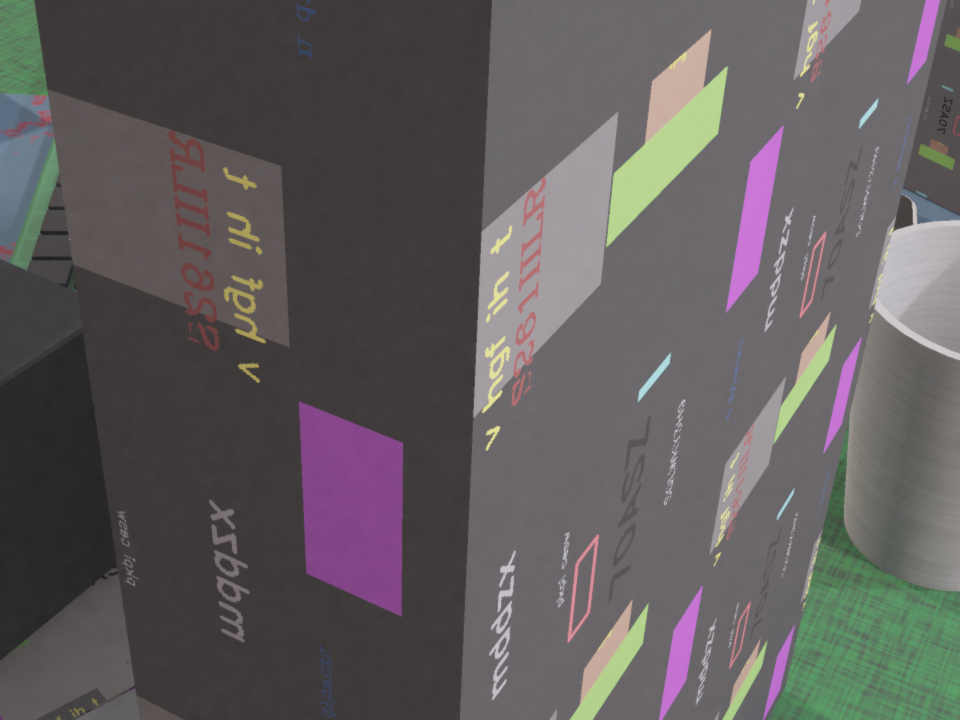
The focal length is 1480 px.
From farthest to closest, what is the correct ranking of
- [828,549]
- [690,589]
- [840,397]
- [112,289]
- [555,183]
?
[828,549]
[840,397]
[690,589]
[112,289]
[555,183]

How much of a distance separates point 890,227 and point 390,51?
22.6 centimetres

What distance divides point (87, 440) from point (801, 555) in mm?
186

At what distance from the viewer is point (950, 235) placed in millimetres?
466

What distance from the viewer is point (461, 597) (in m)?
0.168

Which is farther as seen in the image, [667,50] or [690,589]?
[690,589]

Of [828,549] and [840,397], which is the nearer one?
[840,397]

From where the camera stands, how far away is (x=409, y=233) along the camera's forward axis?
0.471 ft

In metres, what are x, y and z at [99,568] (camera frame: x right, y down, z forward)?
(-0.105, 0.058, 0.409)

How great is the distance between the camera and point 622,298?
0.182 metres

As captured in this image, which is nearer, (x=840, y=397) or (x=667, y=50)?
(x=667, y=50)

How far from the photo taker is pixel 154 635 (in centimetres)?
20.5

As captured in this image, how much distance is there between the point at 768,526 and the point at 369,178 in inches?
7.91

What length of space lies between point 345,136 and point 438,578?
2.12 inches

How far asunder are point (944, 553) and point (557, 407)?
0.316 m

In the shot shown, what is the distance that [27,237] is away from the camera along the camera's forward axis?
0.588 meters

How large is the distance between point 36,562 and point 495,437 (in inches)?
10.13

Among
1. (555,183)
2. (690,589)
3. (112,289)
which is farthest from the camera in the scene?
(690,589)

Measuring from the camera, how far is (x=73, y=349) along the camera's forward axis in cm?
36.8

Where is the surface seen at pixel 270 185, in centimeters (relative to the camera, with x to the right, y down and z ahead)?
(-2.1, -1.8, 15.0)

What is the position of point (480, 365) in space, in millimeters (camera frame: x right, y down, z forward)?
(0, 1, 149)

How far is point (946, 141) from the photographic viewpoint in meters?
0.648

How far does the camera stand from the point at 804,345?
0.292 metres
